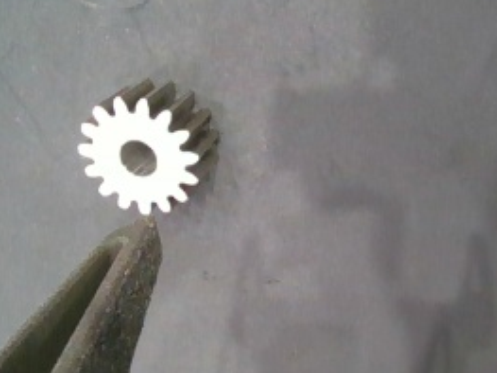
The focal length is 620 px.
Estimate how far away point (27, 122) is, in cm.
27.8
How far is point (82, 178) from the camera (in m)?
0.289
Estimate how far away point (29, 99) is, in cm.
27.2
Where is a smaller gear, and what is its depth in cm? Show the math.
Position in the image: (150, 152)
Endpoints: (117, 93), (182, 202)
Span in pixels = √((182 - 117)² + (202 - 93)²) = 127 px
Physical span ≈ 4.9 cm
Depth = focal length · physical span / span in pixels = 620 · 4.9 / 127 = 23.9 cm
